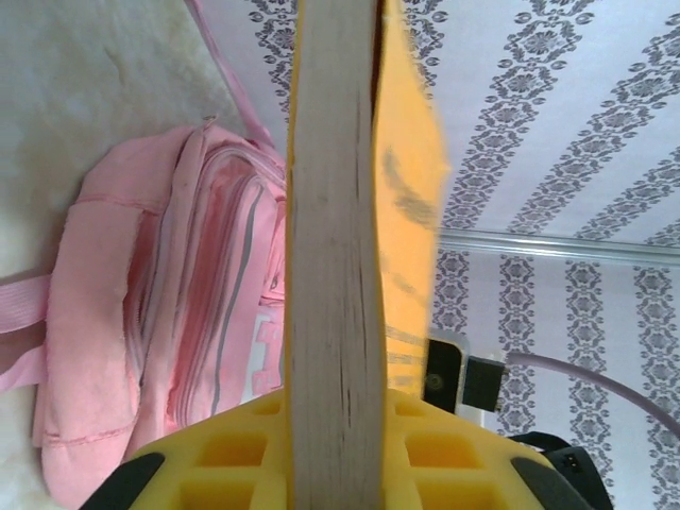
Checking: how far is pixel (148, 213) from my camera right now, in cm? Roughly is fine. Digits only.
26

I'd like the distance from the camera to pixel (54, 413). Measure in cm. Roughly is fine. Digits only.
23

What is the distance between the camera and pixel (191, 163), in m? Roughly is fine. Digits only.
0.28

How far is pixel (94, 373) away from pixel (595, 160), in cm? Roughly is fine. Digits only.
67

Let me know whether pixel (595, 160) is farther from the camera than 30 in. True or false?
False

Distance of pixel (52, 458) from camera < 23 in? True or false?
True

